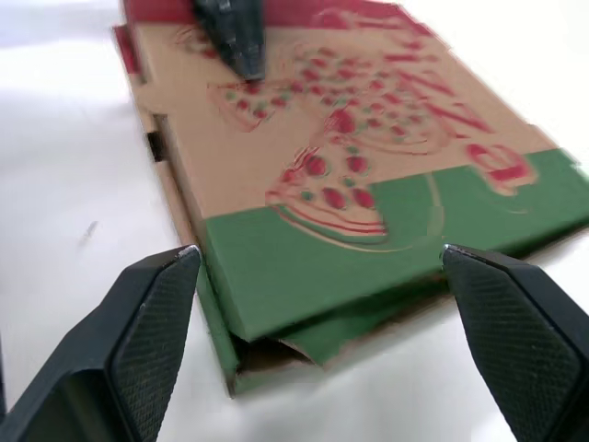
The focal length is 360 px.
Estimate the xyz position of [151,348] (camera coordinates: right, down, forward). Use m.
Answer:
(-0.028, 0.024, 0.069)

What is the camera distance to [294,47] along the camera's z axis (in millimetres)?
205

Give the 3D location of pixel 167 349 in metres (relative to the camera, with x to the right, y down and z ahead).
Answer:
(-0.028, 0.028, 0.078)

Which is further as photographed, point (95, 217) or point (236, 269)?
point (95, 217)

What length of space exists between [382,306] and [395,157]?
72 mm

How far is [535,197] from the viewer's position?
0.174m

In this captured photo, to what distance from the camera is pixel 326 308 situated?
0.117 meters

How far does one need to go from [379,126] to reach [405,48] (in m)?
0.090

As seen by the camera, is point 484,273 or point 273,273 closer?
point 484,273

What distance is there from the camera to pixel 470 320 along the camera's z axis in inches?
3.54

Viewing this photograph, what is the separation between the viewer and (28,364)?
0.158 metres

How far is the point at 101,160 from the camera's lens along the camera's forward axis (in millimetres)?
228

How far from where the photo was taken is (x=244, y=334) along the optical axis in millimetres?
107

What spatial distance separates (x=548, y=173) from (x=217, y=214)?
172 millimetres

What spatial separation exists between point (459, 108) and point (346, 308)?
14.9cm

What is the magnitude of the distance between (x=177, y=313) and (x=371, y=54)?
19.9 cm

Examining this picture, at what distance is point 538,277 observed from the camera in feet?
0.236

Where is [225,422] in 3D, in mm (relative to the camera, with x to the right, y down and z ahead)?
(-30, 84, 152)

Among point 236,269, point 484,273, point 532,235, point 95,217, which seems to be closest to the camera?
point 484,273

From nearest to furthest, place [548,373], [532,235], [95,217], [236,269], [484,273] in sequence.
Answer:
[548,373] < [484,273] < [236,269] < [532,235] < [95,217]

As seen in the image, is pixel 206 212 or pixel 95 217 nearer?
pixel 206 212

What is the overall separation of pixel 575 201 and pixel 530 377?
0.501 ft

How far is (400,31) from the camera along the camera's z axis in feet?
0.809
